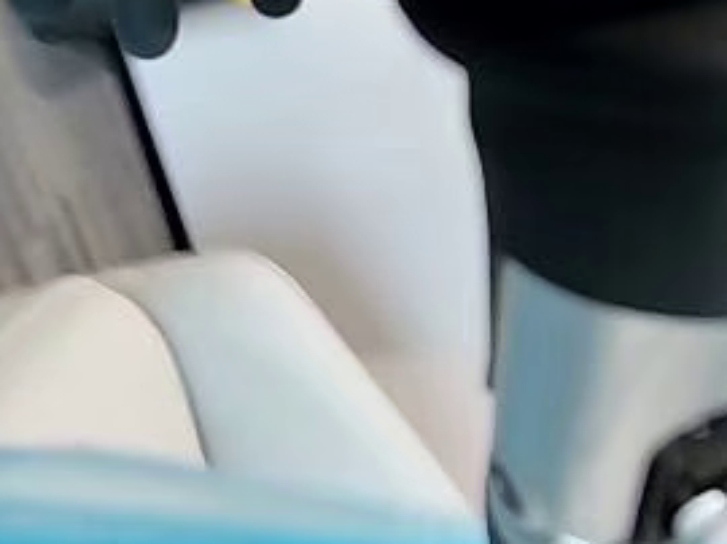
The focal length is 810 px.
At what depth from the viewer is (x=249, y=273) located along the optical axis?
843mm

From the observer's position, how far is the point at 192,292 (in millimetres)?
818

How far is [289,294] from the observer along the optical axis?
85.6 cm

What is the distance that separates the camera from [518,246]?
65mm

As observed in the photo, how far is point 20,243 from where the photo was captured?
4.099ft

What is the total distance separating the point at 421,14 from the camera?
0.196 feet

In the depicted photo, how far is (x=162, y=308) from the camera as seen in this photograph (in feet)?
2.651

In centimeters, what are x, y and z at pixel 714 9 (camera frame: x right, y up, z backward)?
(2.0, 1.5, -4.9)

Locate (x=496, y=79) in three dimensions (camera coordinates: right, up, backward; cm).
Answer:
(0.9, 1.3, -5.7)

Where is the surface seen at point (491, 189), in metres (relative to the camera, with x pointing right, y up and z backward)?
(0.010, 0.007, -0.066)

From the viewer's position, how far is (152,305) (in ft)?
2.649

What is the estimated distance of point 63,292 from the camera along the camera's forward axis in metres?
0.764
